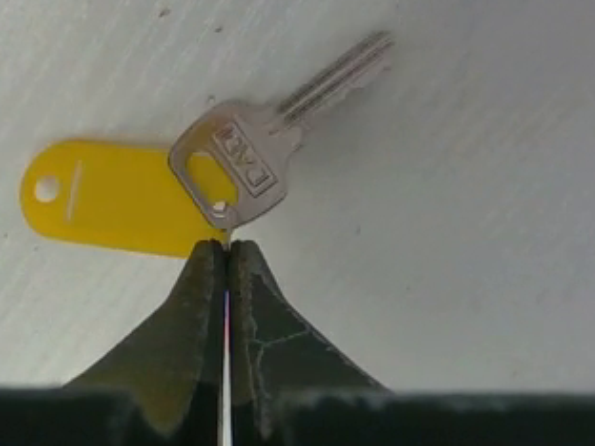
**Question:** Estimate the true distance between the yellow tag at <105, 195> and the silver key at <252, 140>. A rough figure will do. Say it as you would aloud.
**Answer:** Three centimetres.

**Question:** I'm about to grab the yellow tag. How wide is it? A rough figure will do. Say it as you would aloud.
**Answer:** Two centimetres.

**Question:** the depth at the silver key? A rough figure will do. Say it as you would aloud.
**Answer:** Sixteen centimetres.

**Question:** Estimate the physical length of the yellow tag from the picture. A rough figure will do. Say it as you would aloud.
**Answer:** Four centimetres.

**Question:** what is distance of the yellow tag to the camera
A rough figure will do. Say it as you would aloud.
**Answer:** Sixteen centimetres.

